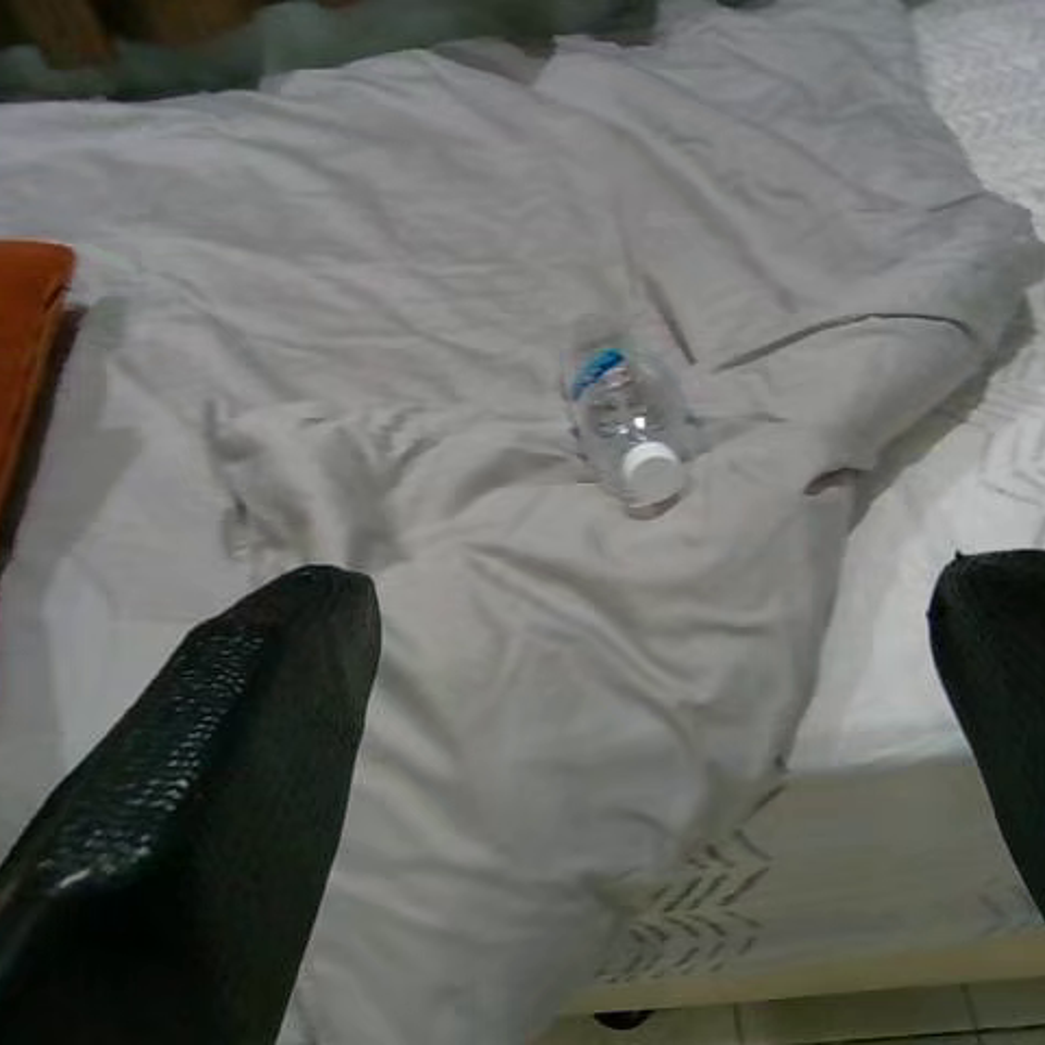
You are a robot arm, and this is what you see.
Query: What depth does the camera see the bottle near <634, 429> at?
Result: 19 in from the camera.
